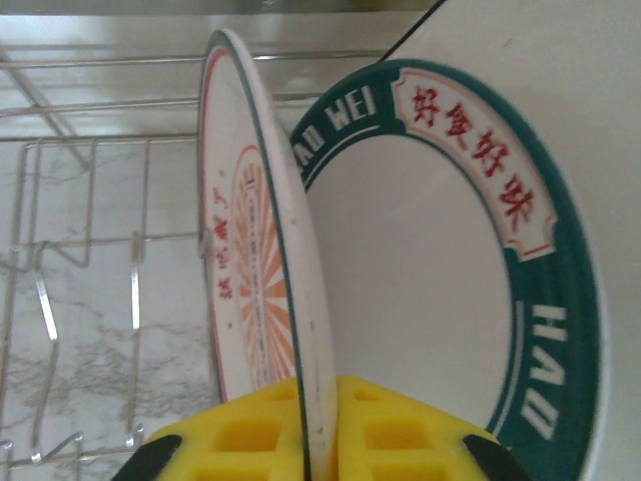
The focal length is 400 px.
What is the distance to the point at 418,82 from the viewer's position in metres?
0.12

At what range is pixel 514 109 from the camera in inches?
3.75

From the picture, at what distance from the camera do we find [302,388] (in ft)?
0.21

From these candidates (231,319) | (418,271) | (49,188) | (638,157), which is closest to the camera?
(638,157)

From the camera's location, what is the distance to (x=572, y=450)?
82 mm

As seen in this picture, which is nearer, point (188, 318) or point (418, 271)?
point (418, 271)

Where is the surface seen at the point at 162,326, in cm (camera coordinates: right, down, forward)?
(-9.4, 4.9, 23.4)

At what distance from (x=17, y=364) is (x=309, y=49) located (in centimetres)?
23.8

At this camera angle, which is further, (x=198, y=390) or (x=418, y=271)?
(x=198, y=390)

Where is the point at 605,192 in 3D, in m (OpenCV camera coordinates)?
(0.073, -0.013, 0.100)

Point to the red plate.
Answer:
(255, 260)

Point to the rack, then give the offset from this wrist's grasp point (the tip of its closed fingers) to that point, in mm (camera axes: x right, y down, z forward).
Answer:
(89,151), offset (-152, -96, 164)

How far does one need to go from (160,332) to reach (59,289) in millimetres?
67

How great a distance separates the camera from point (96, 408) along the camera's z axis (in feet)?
0.72

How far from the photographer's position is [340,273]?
176 mm

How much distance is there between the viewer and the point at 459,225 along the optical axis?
4.73 inches

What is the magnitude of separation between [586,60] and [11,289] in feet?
0.97

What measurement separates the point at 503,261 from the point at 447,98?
0.05 m

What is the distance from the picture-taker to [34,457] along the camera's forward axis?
21.2cm
